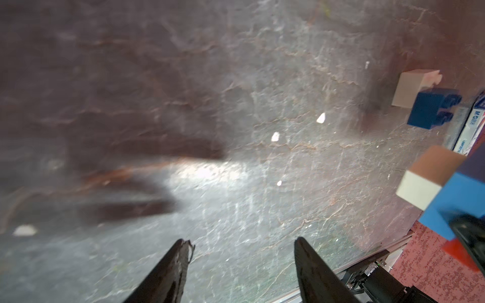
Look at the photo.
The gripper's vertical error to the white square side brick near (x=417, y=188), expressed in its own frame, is 0.4 inches up.
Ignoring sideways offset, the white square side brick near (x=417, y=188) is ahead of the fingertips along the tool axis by 1.4 inches.
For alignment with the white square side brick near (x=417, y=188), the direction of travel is right.
